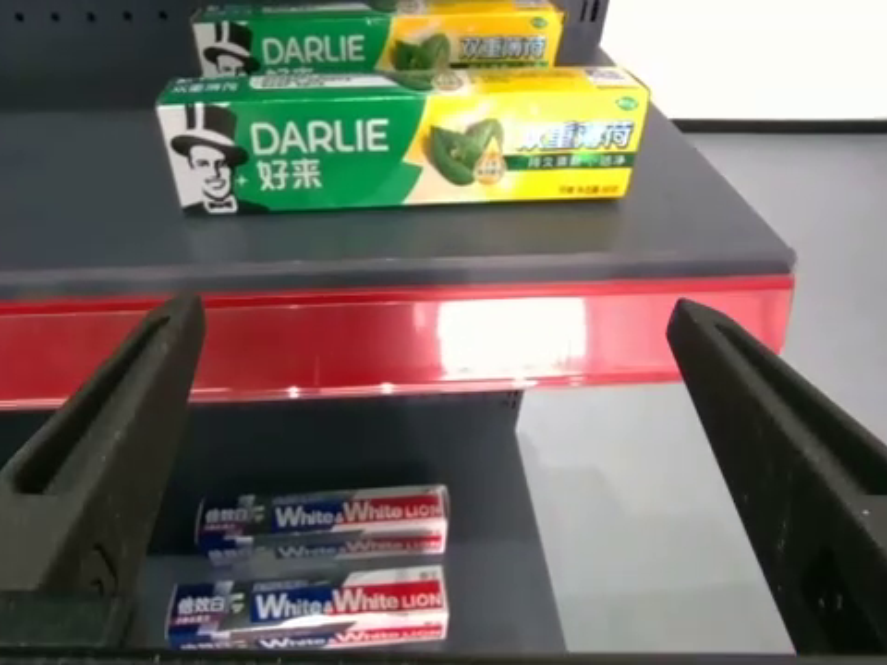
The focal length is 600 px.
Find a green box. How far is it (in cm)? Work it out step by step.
Location: (401, 137)
Endpoints: (166, 147), (641, 128)
Apparent size = √((641 − 166)² + (147 − 128)²) = 475 px
Real size ≈ 18.9 cm
Distance from the camera = focal length × real size ÷ apparent size = 600 × 18.9 ÷ 475 = 23.9 cm
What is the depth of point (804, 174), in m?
2.039
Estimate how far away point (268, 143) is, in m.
0.236
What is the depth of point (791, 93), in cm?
223.4
